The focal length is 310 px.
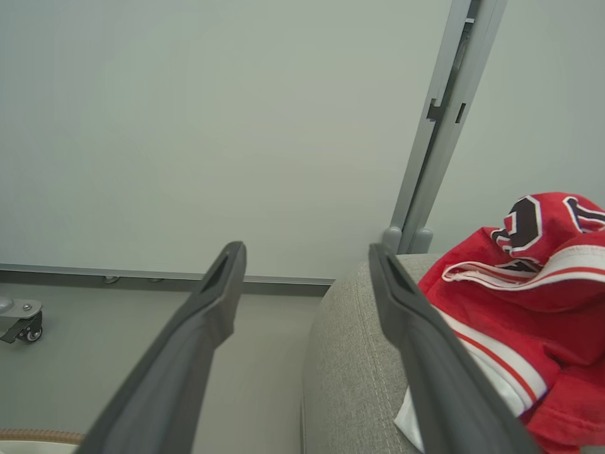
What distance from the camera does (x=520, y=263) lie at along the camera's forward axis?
21.9 cm

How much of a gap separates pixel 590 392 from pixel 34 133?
2.591 feet

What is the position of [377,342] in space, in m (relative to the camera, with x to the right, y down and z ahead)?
(0.073, 0.111, 0.300)

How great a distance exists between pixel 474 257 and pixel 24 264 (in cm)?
89.5

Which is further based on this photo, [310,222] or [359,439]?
[310,222]

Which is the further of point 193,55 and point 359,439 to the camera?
point 193,55

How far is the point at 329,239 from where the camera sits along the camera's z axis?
0.693 meters

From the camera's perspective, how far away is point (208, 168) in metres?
0.592

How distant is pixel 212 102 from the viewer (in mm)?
530

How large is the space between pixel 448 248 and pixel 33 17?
0.881m

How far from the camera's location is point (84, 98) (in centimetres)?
51.1

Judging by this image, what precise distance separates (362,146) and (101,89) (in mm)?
468

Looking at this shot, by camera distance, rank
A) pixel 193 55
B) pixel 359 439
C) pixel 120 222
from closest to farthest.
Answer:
pixel 359 439 → pixel 193 55 → pixel 120 222

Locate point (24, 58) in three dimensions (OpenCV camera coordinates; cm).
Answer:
(-45.2, -27.5, 47.1)

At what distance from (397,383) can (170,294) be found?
65.4 cm

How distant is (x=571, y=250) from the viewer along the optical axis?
0.175m

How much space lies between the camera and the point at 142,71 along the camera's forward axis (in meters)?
0.497

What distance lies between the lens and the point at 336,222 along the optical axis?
671mm

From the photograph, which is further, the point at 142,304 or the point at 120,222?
the point at 142,304

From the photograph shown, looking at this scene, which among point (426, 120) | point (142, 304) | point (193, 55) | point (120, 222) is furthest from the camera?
point (142, 304)

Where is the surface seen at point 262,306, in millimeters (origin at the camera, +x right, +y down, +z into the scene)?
(-99, 197, 760)

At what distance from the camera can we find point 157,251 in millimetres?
684

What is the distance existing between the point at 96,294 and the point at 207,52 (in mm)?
621
